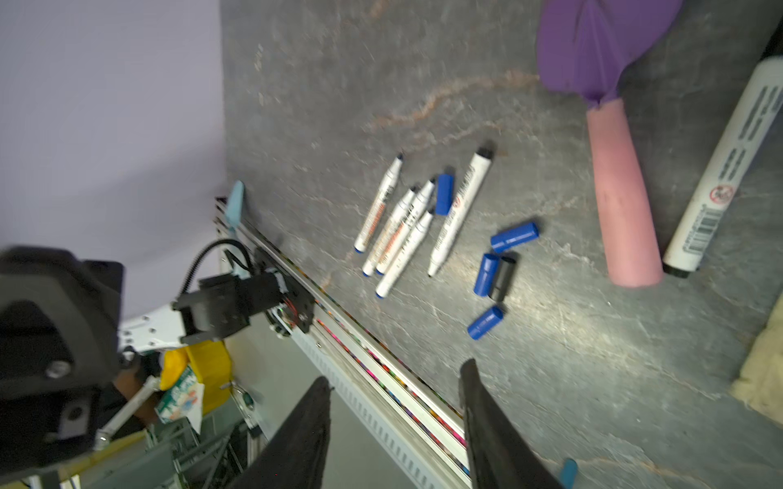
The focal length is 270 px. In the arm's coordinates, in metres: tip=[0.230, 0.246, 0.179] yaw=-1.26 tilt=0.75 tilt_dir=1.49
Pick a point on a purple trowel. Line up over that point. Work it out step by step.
Purple trowel: at (596, 36)
Going straight down, the gripper lands at: (529, 268)
Gap right in the picture ≈ 0.030 m
Gap up in the picture ≈ 0.137 m
Picture right, in the arm's axes = (cos(yaw), sin(yaw)) = (cos(-1.26), sin(-1.26)) = (0.306, -0.952)
Picture up, in the arm's axes = (-sin(yaw), cos(yaw)) = (0.952, 0.306)
Move = gap right × picture right + gap up × picture up = 0.030 × (0.306, -0.952) + 0.137 × (0.952, 0.306) = (0.140, 0.013) m
New position = tip + move = (0.230, 0.246) + (0.140, 0.013) = (0.370, 0.259) m
Length of the move = √(0.140² + 0.013²) = 0.141 m
Already lined up (within 0.02 m)? 0.141 ≥ 0.02, so no
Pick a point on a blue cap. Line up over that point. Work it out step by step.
Blue cap: at (444, 179)
Going straight down, the gripper lands at: (529, 268)
Gap right in the picture ≈ -0.073 m
Gap up in the picture ≈ 0.064 m
Picture right, in the arm's axes = (cos(yaw), sin(yaw)) = (cos(-1.26), sin(-1.26)) = (0.306, -0.952)
Picture up, in the arm's axes = (-sin(yaw), cos(yaw)) = (0.952, 0.306)
Move = gap right × picture right + gap up × picture up = -0.073 × (0.306, -0.952) + 0.064 × (0.952, 0.306) = (0.039, 0.089) m
New position = tip + move = (0.230, 0.246) + (0.039, 0.089) = (0.269, 0.335) m
Length of the move = √(0.039² + 0.089²) = 0.097 m
Already lined up (within 0.02 m)? 0.097 ≥ 0.02, so no
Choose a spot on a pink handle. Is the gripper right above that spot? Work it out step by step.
Pink handle: at (632, 252)
Going straight down, the gripper lands at: (529, 268)
Gap right in the picture ≈ 0.059 m
Gap up in the picture ≈ 0.027 m
Picture right, in the arm's axes = (cos(yaw), sin(yaw)) = (cos(-1.26), sin(-1.26)) = (0.306, -0.952)
Picture up, in the arm's axes = (-sin(yaw), cos(yaw)) = (0.952, 0.306)
Move = gap right × picture right + gap up × picture up = 0.059 × (0.306, -0.952) + 0.027 × (0.952, 0.306) = (0.044, -0.048) m
New position = tip + move = (0.230, 0.246) + (0.044, -0.048) = (0.274, 0.198) m
Length of the move = √(0.044² + (-0.048)²) = 0.065 m
Lined up (within 0.02 m)? 0.065 ≥ 0.02, so no
